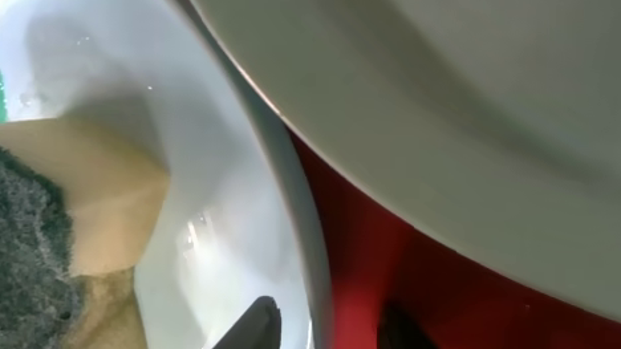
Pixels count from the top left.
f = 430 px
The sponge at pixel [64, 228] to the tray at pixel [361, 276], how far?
7.2 cm.

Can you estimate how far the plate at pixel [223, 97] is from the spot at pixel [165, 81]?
2.0 cm.

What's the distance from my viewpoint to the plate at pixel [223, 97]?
9.9 cm.

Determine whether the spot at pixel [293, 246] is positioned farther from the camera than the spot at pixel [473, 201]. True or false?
True.

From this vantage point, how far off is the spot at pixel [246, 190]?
10.4 cm.

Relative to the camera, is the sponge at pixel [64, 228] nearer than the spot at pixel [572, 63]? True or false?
False.

